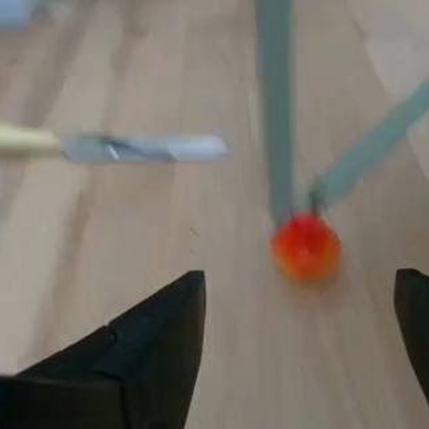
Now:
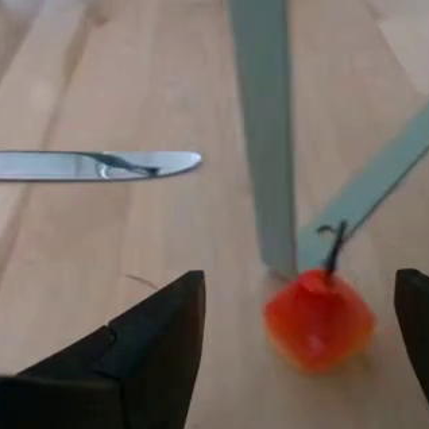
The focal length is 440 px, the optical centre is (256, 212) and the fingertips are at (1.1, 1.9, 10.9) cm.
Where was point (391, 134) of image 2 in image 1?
[368, 130]
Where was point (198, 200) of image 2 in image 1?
[225, 175]
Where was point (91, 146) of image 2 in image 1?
[142, 132]
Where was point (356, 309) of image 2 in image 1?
[331, 237]
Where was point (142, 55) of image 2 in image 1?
[175, 65]
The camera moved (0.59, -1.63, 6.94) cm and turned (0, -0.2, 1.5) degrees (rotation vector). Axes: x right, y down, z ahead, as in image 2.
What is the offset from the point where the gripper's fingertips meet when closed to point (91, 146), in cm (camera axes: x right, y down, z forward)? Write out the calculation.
In image 1: (142, 132)
Lens distortion: small
With the camera's turn undone = (142, 132) rotated by (0, 0.2, -1.5) degrees = (142, 135)
Disparity in x = 142 − 91 = 51 px
Pixels from centre = 142 − 256 = -114 px
Depth = (focal length × move right − pixels from centre × move ahead) ÷ disparity = (440 × 0.59 − (-114) × 6.94) ÷ 51 = (259.6 − (-791.16)) ÷ 51 = 1050.76 ÷ 51 = 20.6 cm
Right of the camera = (x − centre x) × depth ÷ focal length = (91 − 256) × 20.6 ÷ 440 = -7.7 cm
Down from the camera = (y − centre y) × depth ÷ focal length = (146 − 212) × 20.6 ÷ 440 = -3.1 cm
Offset = (right, down, depth) − fingertips = (-7.7, -3.1, 20.6) − (1.1, 1.9, 10.9) = (-8.8, -5.0, 9.7) cm
Between the fingers? no
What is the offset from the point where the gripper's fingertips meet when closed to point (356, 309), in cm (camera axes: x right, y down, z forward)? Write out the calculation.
In image 1: (331, 237)
Lens distortion: small
With the camera's turn undone = (331, 237) rotated by (0, 0.2, -1.5) degrees = (333, 235)
Disparity in y = 235 − 309 = -74 px
Pixels from centre = 235 − 212 = 23 px
Depth = (focal length × move down − pixels from centre × move ahead) ÷ disparity = (440 × (-1.63) − 23 × 6.94) ÷ (-74) = (-717.2 − 159.62) ÷ (-74) = -876.82 ÷ (-74) = 11.8 cm
Right of the camera = (x − centre x) × depth ÷ focal length = (356 − 256) × 11.8 ÷ 440 = 2.7 cm
Down from the camera = (y − centre y) × depth ÷ focal length = (309 − 212) × 11.8 ÷ 440 = 2.6 cm
Offset = (right, down, depth) − fingertips = (2.7, 2.6, 11.8) − (1.1, 1.9, 10.9) = (1.6, 0.7, 0.9) cm
Between the fingers? maybe
